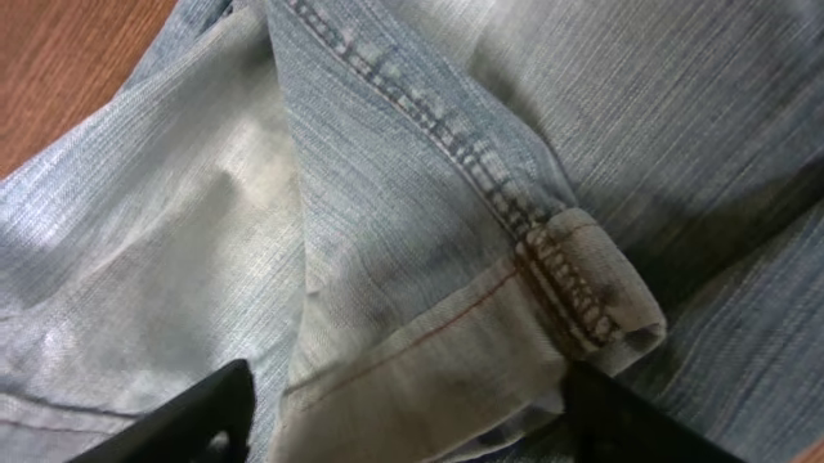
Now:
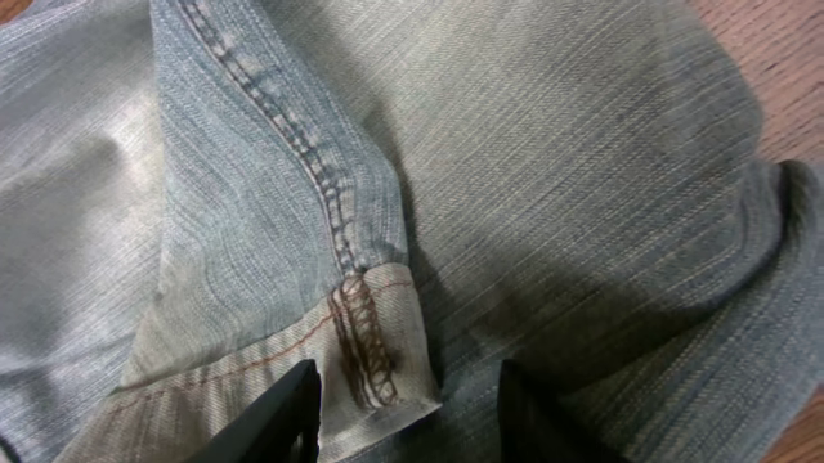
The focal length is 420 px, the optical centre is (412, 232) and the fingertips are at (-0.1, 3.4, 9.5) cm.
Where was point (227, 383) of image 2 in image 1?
[407, 359]
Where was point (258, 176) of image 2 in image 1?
[394, 165]
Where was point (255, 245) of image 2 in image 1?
[407, 227]
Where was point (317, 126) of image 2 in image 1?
[440, 97]
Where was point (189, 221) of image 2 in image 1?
[339, 220]
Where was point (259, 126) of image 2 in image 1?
[386, 114]
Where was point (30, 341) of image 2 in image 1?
[192, 367]
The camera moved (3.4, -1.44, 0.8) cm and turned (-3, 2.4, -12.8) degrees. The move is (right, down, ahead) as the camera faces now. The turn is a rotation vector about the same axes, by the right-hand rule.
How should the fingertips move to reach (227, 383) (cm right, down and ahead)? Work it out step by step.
In image 1: (407, 359)
Lens distortion: small
Corrected for the turn = (407, 359) rotated by (3, -2.4, 12.8) degrees = (364, 330)
Shift in x = 364 − 227 = 137 px
Pixels from centre = 364 − 412 = -48 px
Depth = (focal length × move right − pixels from centre × move ahead) / shift = (420 × 3.4 − (-48) × 0.8) / 137 = (1428 − (-38.4)) / 137 = 1466.4 / 137 = 10.7 cm
Right of the camera = (x − centre x) × depth / focal length = (227 − 412) × 10.7 / 420 = -4.7 cm
Down from the camera = (y − centre y) × depth / focal length = (383 − 232) × 10.7 / 420 = 3.8 cm
From the fingertips = (right, down, depth) − fingertips = (-4.7, 3.8, 10.7) − (-0.1, 3.4, 9.5) = (-4.6, 0.4, 1.2) cm
Would the fingertips close on that exact spot? maybe
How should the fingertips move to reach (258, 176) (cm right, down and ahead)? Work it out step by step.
In image 1: (394, 165)
Lens distortion: small
Corrected for the turn = (394, 165) rotated by (3, -2.4, 12.8) degrees = (394, 138)
Shift in x = 394 − 258 = 136 px
Pixels from centre = 394 − 412 = -18 px
Depth = (focal length × move right − pixels from centre × move ahead) / shift = (420 × 3.4 − (-18) × 0.8) / 136 = (1428 − (-14.4)) / 136 = 1442.4 / 136 = 10.6 cm
Right of the camera = (x − centre x) × depth / focal length = (258 − 412) × 10.6 / 420 = -3.9 cm
Down from the camera = (y − centre y) × depth / focal length = (176 − 232) × 10.6 / 420 = -1.4 cm
From the fingertips = (right, down, depth) − fingertips = (-3.9, -1.4, 10.6) − (-0.1, 3.4, 9.5) = (-3.8, -4.8, 1.1) cm
Would the fingertips close on that exact spot? no
